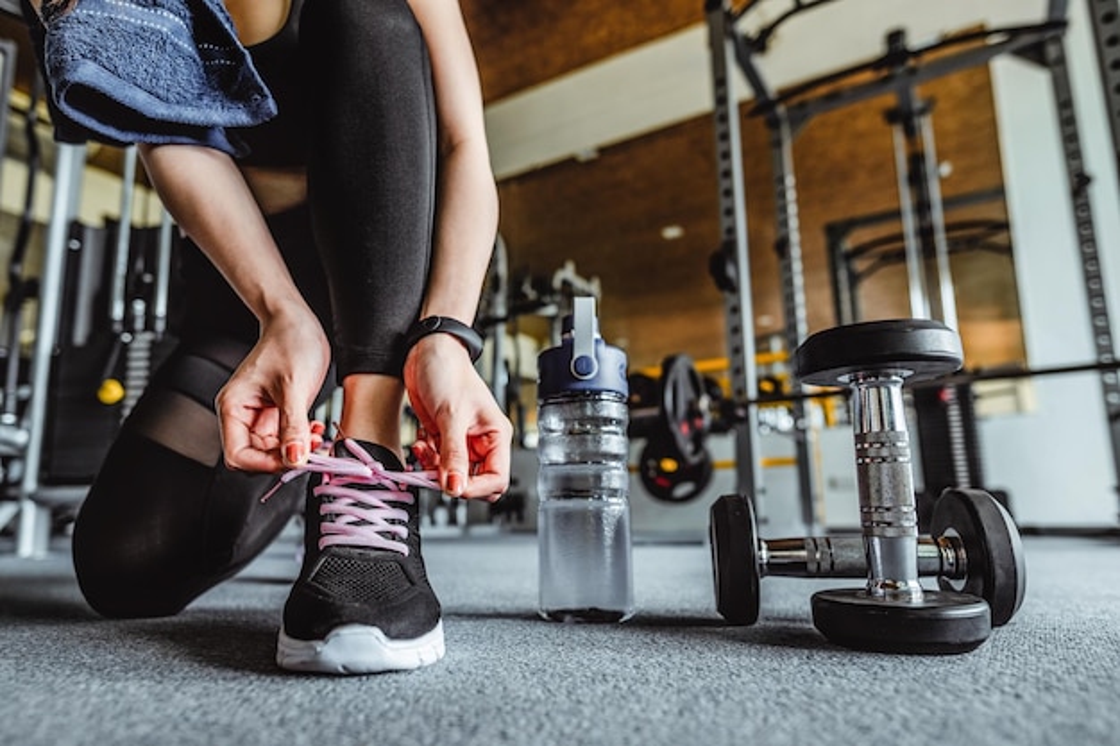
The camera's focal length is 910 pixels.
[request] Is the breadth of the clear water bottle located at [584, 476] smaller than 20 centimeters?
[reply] Yes
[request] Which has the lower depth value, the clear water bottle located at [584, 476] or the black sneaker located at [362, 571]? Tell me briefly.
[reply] Going with the black sneaker.
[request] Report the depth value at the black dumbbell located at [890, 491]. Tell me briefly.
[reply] 63.2 centimeters from the camera.
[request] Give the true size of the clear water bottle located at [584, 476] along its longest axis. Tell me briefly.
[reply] Approximately 27.4 centimeters.
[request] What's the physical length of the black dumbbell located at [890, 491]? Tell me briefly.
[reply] Maybe 22.7 centimeters.
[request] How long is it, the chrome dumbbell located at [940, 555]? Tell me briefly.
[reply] About 23.4 centimeters, I think.
